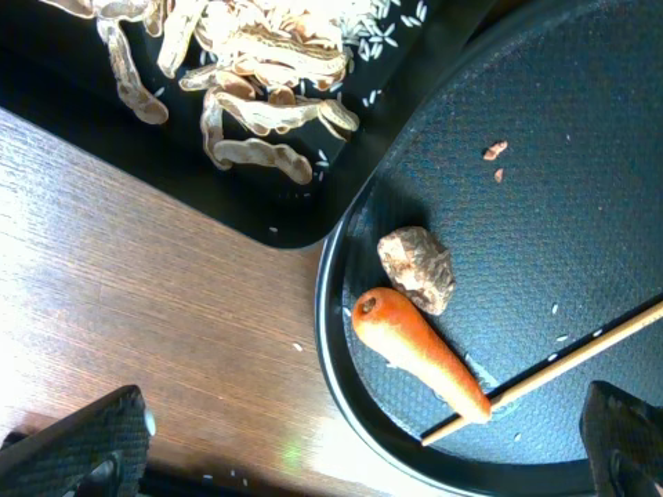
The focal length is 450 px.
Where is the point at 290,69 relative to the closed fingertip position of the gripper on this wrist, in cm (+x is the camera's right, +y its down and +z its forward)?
(-2.4, -11.0, 9.7)

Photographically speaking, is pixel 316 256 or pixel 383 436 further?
pixel 383 436

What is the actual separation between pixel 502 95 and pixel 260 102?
0.113m

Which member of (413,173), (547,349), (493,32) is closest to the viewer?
(493,32)

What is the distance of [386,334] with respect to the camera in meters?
0.243

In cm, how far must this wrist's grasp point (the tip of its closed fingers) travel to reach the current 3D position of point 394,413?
22.8

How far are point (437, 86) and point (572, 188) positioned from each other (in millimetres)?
100

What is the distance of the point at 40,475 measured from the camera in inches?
2.72

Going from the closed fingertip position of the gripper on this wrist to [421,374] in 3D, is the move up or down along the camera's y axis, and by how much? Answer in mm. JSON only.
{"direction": "down", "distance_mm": 42}

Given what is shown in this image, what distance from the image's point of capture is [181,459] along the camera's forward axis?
0.327 metres

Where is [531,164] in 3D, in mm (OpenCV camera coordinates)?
(104, -44, 225)

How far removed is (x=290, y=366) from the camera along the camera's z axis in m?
0.290

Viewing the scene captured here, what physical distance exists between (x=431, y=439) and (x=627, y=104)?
247mm

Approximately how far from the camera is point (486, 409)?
0.942 feet

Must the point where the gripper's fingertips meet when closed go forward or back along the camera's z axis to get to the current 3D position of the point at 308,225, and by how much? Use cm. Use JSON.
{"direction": "forward", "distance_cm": 12.0}

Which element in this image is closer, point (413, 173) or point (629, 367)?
point (413, 173)

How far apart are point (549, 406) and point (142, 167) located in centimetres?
29.8

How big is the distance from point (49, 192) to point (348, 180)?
153 millimetres

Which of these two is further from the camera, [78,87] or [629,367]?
[629,367]

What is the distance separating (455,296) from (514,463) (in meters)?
0.169

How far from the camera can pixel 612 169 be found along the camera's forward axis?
0.739 ft

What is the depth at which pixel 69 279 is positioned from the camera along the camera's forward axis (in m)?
0.260

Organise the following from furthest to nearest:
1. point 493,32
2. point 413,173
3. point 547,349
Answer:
point 547,349 > point 413,173 > point 493,32

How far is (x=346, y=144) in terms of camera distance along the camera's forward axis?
214 millimetres

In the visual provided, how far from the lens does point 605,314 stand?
269 mm

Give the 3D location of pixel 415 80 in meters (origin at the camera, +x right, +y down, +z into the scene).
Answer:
(0.036, -0.073, 0.192)

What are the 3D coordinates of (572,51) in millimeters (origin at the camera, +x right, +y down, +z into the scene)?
(113, -92, 199)
